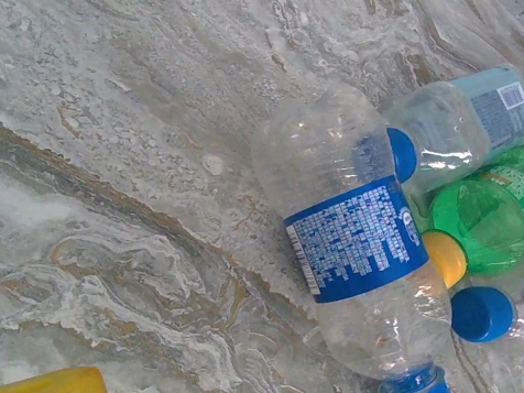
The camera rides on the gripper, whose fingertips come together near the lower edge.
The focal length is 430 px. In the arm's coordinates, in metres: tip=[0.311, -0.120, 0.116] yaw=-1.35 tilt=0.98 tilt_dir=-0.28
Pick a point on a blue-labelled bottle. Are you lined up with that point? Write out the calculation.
Blue-labelled bottle: pixel (321, 157)
Spot straight below the gripper: (172, 392)
Offset right in the image: about 0.035 m
Offset up in the image: about 0.091 m
Image right, in the arm's axes = (cos(yaw), sin(yaw)) = (cos(-1.35), sin(-1.35)) = (0.219, -0.976)
Image up, in the arm's axes = (-sin(yaw), cos(yaw)) = (0.976, 0.219)
Move = offset right * image right + offset up * image up = 0.035 * (0.219, -0.976) + 0.091 * (0.976, 0.219) = (0.096, -0.014) m
Goal = tip + move = (0.311, -0.120) + (0.096, -0.014) = (0.407, -0.134) m
Length of the move = sqrt(0.096^2 + (-0.014)^2) = 0.097 m
Lined up (within 0.02 m)? 0.097 >= 0.02, so no
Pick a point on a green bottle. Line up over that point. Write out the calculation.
Green bottle: pixel (500, 210)
Spot straight below the gripper: (172, 392)
Offset right in the image: about 0.151 m
Offset up in the image: about 0.093 m
Image right, in the arm's axes = (cos(yaw), sin(yaw)) = (cos(-1.35), sin(-1.35)) = (0.219, -0.976)
Image up, in the arm's axes = (-sin(yaw), cos(yaw)) = (0.976, 0.219)
Move = offset right * image right + offset up * image up = 0.151 * (0.219, -0.976) + 0.093 * (0.976, 0.219) = (0.124, -0.127) m
Goal = tip + move = (0.311, -0.120) + (0.124, -0.127) = (0.435, -0.247) m
Length of the move = sqrt(0.124^2 + (-0.127)^2) = 0.177 m
Lined up already (within 0.02 m)? 0.177 >= 0.02, so no
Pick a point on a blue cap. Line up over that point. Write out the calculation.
Blue cap: pixel (482, 312)
Spot straight below the gripper: (172, 392)
Offset right in the image: about 0.149 m
Offset up in the image: about 0.040 m
Image right, in the arm's axes = (cos(yaw), sin(yaw)) = (cos(-1.35), sin(-1.35)) = (0.219, -0.976)
Image up, in the arm's axes = (-sin(yaw), cos(yaw)) = (0.976, 0.219)
Move = offset right * image right + offset up * image up = 0.149 * (0.219, -0.976) + 0.040 * (0.976, 0.219) = (0.072, -0.137) m
Goal = tip + move = (0.311, -0.120) + (0.072, -0.137) = (0.383, -0.257) m
Length of the move = sqrt(0.072^2 + (-0.137)^2) = 0.155 m
Lined up already (within 0.02 m)? 0.155 >= 0.02, so no
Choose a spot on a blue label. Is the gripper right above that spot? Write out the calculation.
Blue label: pixel (356, 242)
Spot straight below the gripper: (172, 392)
Offset right in the image: about 0.052 m
Offset up in the image: about 0.057 m
Image right, in the arm's axes = (cos(yaw), sin(yaw)) = (cos(-1.35), sin(-1.35)) = (0.219, -0.976)
Image up, in the arm's axes = (-sin(yaw), cos(yaw)) = (0.976, 0.219)
Move = offset right * image right + offset up * image up = 0.052 * (0.219, -0.976) + 0.057 * (0.976, 0.219) = (0.067, -0.038) m
Goal = tip + move = (0.311, -0.120) + (0.067, -0.038) = (0.378, -0.158) m
Length of the move = sqrt(0.067^2 + (-0.038)^2) = 0.077 m
Lined up (within 0.02 m)? 0.077 >= 0.02, so no
